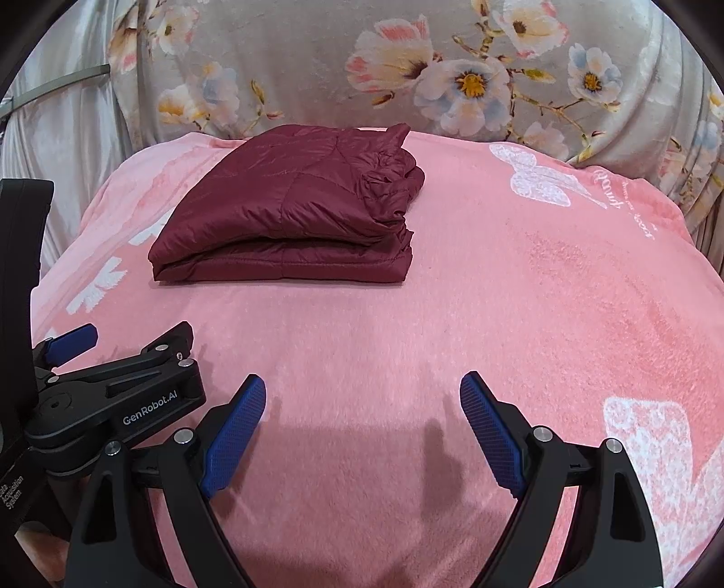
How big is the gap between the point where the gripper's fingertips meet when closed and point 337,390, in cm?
2.7

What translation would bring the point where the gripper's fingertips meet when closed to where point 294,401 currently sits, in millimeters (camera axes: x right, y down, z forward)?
(-39, 17, 14)

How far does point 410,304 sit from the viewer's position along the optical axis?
0.195m

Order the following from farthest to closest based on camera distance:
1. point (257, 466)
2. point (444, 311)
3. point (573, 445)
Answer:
point (444, 311) > point (257, 466) > point (573, 445)

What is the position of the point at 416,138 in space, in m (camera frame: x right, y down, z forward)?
(0.108, -0.342, 0.501)

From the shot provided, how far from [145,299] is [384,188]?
247 millimetres

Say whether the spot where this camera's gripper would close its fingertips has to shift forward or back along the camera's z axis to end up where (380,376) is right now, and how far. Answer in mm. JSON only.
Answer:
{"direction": "forward", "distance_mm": 25}

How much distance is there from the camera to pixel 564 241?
0.255 metres

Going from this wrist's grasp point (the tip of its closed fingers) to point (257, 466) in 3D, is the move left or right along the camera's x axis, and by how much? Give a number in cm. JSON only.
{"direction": "left", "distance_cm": 5.5}

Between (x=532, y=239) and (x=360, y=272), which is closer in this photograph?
(x=360, y=272)

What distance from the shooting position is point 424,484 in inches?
4.26

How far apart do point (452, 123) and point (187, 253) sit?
1.925 feet

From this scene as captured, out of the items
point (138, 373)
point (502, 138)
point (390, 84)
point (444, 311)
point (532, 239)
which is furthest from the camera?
point (502, 138)

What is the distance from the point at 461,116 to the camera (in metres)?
0.488

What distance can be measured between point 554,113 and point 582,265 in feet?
1.569

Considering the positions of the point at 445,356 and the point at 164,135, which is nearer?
the point at 445,356

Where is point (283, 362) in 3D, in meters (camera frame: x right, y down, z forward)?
(-0.049, 0.036, 0.163)

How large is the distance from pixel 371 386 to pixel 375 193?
0.455 ft

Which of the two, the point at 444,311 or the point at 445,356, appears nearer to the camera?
the point at 445,356

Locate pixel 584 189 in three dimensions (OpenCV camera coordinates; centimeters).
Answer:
(46.0, -23.8, 41.5)

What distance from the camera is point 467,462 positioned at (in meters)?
0.114

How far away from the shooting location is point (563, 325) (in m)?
0.169

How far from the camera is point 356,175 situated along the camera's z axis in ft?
0.730

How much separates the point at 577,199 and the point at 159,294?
0.592m

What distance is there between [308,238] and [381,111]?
1.601 feet

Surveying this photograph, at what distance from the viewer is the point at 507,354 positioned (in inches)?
6.21

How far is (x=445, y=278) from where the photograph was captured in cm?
21.4
